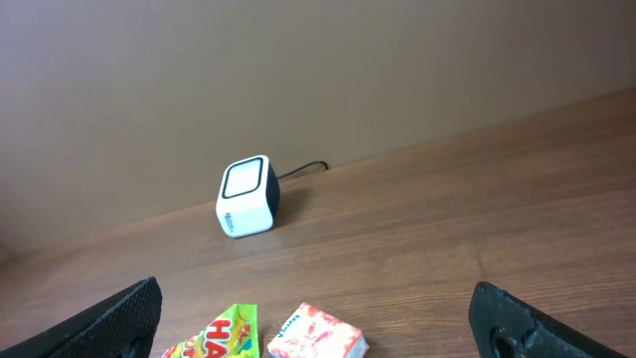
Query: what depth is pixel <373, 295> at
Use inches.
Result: Roughly 12.9 inches.
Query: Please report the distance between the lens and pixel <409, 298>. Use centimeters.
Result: Roughly 30.9 centimeters.
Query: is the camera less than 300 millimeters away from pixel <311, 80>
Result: No.
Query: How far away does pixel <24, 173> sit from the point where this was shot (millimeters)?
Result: Roughly 736 millimeters.
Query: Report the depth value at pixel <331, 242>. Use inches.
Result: Roughly 17.0 inches.
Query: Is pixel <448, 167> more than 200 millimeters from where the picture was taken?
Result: Yes.
